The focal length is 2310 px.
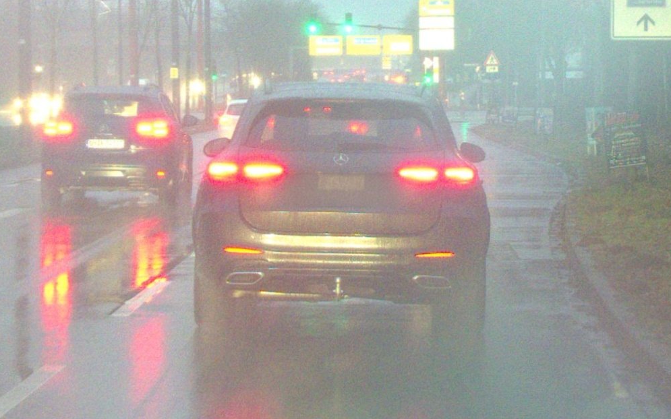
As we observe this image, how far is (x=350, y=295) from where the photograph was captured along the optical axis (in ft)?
44.8

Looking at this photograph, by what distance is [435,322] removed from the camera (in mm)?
13657

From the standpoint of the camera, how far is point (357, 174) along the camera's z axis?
13.7 m

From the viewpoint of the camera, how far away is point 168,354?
1359 cm

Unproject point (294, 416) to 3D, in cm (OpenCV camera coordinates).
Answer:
(-24, 121, 1363)

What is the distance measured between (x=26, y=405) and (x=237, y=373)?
2.62 m

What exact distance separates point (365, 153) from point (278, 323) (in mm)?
1116

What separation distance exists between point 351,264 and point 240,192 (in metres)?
0.78

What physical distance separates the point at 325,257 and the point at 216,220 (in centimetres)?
68

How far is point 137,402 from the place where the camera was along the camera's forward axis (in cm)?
1359

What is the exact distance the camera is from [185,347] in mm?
13621

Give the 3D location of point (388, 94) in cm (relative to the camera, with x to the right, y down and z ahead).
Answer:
(32, -68, 1366)

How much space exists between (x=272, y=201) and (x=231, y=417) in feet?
4.22

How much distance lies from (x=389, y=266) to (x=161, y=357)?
1.45 meters

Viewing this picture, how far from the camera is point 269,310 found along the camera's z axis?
13685 mm

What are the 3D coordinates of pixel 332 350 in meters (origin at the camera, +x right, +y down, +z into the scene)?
(-0.01, 0.83, 13.64)

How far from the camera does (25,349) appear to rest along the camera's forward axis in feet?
44.5

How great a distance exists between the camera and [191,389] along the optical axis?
13.6 meters
